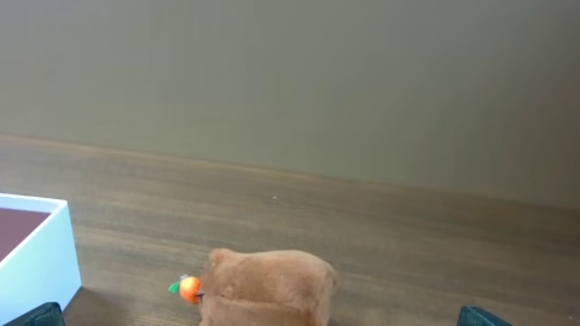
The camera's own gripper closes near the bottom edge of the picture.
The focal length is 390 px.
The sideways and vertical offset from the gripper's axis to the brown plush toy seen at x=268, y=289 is 0.3 centimeters to the right and 10.4 centimeters down.
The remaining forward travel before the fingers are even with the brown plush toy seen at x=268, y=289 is 13.6 centimeters.
